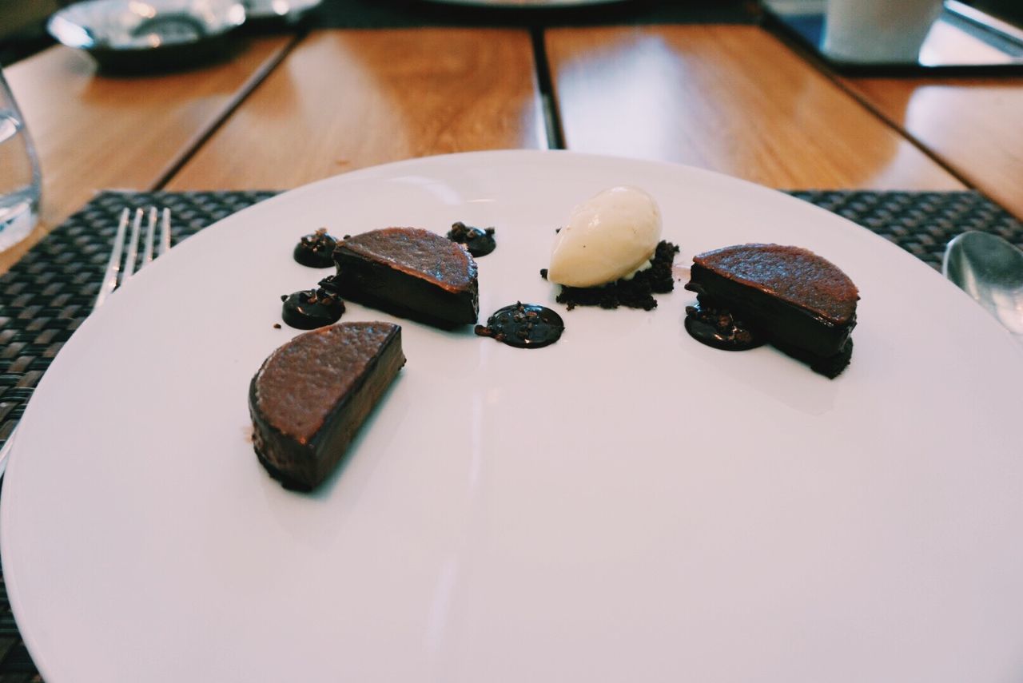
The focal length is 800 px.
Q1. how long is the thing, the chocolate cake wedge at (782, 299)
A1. 0.059 m

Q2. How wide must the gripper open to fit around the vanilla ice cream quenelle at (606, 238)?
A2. 0.032 m

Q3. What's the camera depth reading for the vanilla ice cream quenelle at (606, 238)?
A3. 0.294 m

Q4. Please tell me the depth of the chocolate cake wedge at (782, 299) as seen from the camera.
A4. 0.265 m

